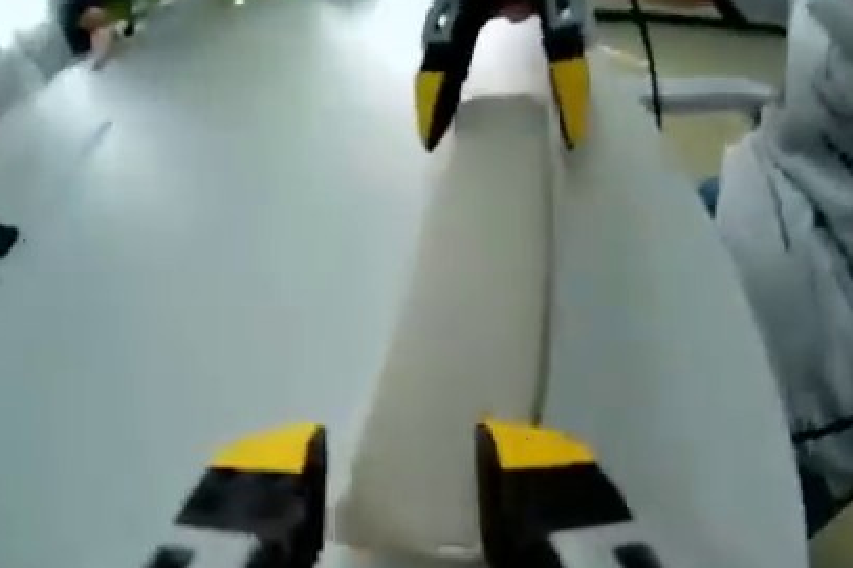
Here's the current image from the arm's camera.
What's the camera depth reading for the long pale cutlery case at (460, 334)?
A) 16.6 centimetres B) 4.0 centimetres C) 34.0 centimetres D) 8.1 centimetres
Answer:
A
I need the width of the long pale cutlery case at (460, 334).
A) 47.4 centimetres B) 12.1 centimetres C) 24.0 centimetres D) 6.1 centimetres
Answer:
D
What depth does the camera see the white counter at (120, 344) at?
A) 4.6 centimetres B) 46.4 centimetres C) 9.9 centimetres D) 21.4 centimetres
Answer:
D
